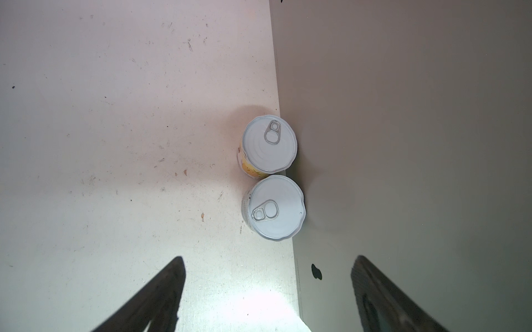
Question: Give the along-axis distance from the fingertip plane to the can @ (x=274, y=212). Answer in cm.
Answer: 11.5

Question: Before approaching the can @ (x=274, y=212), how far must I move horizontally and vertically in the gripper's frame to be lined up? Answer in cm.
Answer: right: 1.1, then down: 6.4

